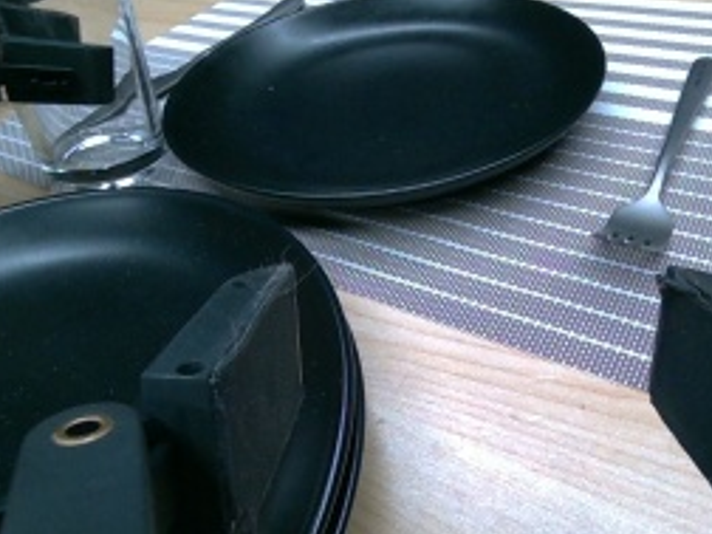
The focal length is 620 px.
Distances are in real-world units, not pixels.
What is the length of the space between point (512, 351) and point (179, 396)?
142 millimetres

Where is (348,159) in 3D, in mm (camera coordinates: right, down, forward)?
(-2, -48, 281)

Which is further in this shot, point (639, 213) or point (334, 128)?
point (334, 128)

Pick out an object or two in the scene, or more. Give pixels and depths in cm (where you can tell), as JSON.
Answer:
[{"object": "fork", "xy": [662, 162], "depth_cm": 24.7}, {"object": "clear glass", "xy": [108, 145]}]

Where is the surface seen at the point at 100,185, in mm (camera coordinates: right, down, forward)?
(-114, -37, 292)

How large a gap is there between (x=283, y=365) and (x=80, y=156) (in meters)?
0.227

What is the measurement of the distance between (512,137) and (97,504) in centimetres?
24.1

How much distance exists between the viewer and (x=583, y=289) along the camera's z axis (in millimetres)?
208

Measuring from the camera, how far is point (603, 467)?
6.29 inches

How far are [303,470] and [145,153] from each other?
0.196 metres

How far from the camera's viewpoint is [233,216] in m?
0.215

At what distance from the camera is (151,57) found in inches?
17.27

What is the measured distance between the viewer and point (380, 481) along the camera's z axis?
171 millimetres

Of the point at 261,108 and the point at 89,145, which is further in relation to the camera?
the point at 261,108

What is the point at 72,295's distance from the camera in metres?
0.231

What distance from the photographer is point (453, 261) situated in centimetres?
23.1

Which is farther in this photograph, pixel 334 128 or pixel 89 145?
pixel 334 128

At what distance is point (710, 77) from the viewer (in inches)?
11.35
